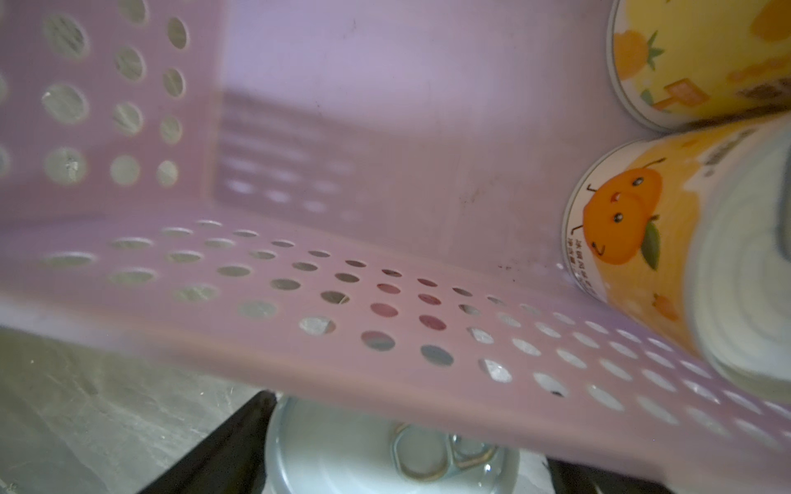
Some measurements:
Guess how far the orange can at (x=677, y=223) is from the lens. (in cm) Format: JSON
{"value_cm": 7.6}
Move the jaws to point at the orange can at (x=677, y=223): how far each way? (in cm) Format: JSON Count left and down as positive.
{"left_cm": -7.4, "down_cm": -5.9}
